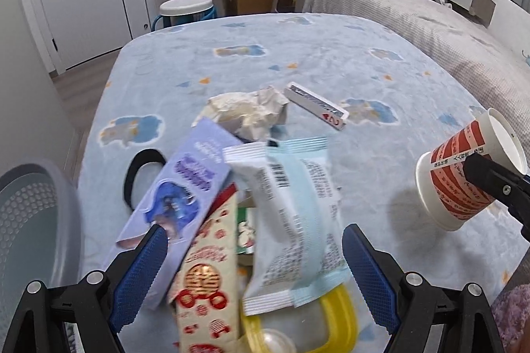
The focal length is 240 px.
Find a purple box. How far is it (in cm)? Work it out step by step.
Position in the image: (183, 184)
Edges: (145, 192), (200, 226)
Size in pixels = sqrt((200 - 145)^2 + (226 - 192)^2) = 65 px
Actual size ≈ 4.4 cm
Distance from the camera = focal length * actual size / size in pixels = 240 * 4.4 / 65 = 16.2 cm
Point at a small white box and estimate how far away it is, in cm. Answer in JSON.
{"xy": [318, 106], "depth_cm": 26.5}
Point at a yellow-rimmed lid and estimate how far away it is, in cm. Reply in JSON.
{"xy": [312, 344], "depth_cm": 13.1}
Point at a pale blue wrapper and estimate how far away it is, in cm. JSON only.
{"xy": [293, 215], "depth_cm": 12.7}
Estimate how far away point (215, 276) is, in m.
0.13
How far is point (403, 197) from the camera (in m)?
0.20
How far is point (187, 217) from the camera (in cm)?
15.9
